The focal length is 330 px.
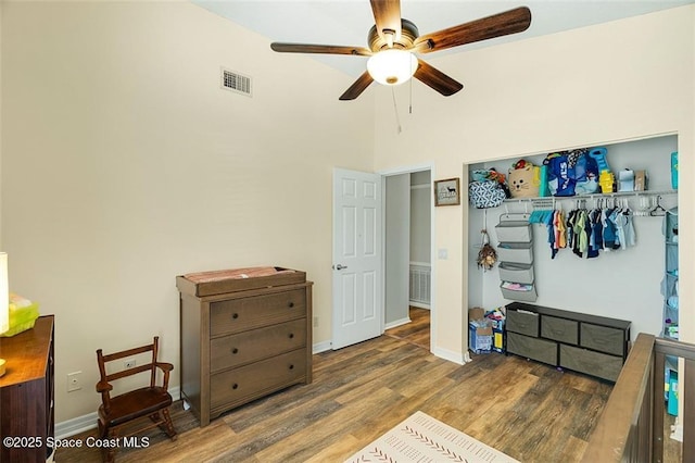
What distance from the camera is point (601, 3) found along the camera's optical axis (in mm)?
2592

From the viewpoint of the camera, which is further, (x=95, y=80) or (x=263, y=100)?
(x=263, y=100)

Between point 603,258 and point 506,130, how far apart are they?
5.68ft

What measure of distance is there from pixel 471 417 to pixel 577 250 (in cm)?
210

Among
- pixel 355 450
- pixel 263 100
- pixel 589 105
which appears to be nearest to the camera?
pixel 355 450

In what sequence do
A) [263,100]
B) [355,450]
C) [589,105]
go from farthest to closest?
[263,100], [589,105], [355,450]

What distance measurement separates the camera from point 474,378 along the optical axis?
322 cm

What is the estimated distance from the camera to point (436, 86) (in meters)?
2.42

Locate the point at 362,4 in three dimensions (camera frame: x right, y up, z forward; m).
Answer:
(0.12, 1.92, 2.80)

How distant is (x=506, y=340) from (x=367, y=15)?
369 cm

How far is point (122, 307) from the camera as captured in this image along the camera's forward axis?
2.55 m

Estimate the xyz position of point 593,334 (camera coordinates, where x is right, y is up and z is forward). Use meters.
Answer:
(2.40, -1.00, 3.21)

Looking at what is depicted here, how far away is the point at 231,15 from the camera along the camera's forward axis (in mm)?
3031

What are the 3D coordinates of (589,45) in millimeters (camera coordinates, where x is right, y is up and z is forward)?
(2093, 1613, 2854)

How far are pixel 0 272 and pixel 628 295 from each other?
15.3ft

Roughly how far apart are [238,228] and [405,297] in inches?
115

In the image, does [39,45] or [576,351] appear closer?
[39,45]

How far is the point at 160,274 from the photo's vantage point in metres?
2.72

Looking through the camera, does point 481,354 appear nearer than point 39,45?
No

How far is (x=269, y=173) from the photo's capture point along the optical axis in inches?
134

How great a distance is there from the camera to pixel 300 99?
3.68 m

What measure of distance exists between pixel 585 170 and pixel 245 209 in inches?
137

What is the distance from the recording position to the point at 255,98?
10.9 ft
